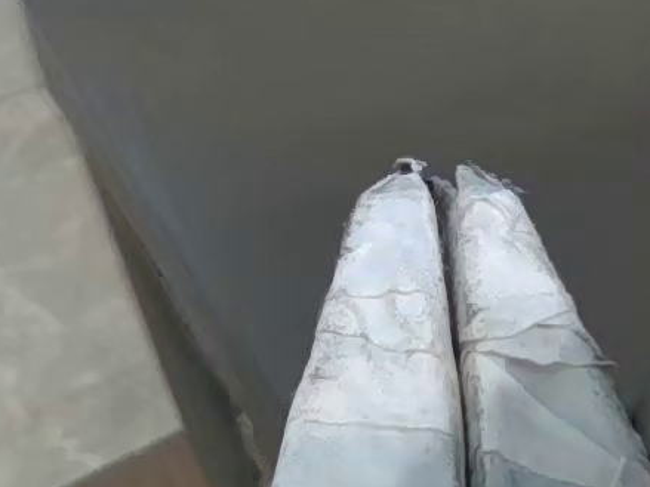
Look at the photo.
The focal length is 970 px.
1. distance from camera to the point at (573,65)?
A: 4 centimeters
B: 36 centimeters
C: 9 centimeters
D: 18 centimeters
B
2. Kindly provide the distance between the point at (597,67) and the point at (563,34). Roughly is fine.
2 centimeters
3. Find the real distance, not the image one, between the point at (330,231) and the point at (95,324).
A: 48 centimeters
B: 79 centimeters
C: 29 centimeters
B
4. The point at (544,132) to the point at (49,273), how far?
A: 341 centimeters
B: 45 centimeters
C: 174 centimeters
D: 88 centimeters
D
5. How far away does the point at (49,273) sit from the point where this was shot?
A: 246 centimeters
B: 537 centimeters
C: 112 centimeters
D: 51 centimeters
C
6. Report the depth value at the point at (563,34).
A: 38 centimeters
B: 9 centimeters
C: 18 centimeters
A
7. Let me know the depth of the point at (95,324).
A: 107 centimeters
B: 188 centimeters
A
